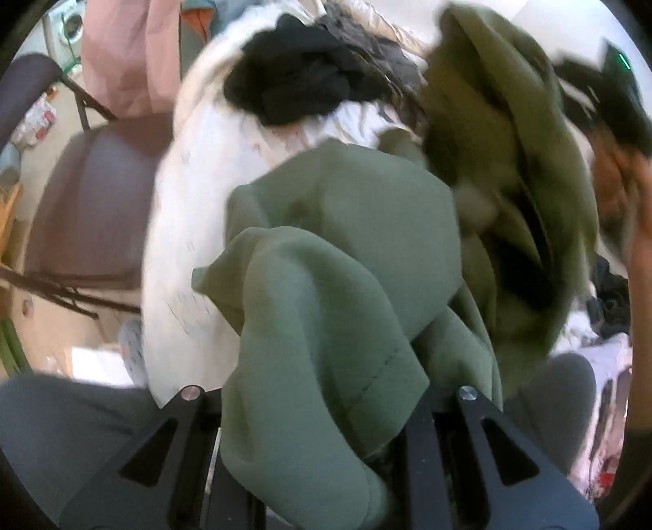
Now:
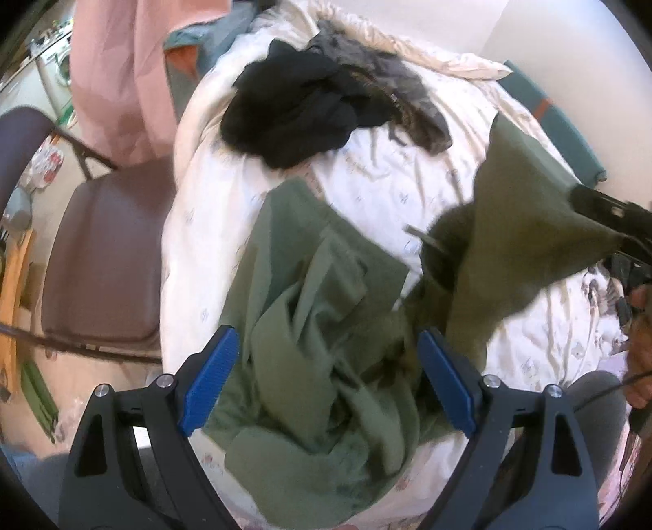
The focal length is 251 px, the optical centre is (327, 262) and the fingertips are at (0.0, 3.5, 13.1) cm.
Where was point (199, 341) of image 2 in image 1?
[183, 272]
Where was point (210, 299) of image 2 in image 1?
[197, 232]
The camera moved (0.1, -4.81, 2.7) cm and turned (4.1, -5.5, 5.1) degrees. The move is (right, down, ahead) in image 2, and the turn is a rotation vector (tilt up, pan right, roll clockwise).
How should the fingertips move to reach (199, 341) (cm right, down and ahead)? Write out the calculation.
Same point in image 1: (183, 272)
Lens distortion: too large to triangulate
Depth by eye: about 24.9 cm
Right of the camera: about -14.5 cm
Down from the camera: about 9.0 cm
Offset = (right, down, depth) - fingertips = (-14.5, 9.0, 24.9) - (0.0, 3.5, 13.1) = (-14.5, 5.5, 11.8) cm
Between the fingers? no
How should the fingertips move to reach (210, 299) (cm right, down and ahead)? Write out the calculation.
Same point in image 1: (197, 232)
Lens distortion: too large to triangulate
Depth by eye: about 27.0 cm
Right of the camera: about -13.8 cm
Down from the camera: about 4.4 cm
Offset = (right, down, depth) - fingertips = (-13.8, 4.4, 27.0) - (0.0, 3.5, 13.1) = (-13.8, 0.9, 13.9) cm
Between the fingers? no
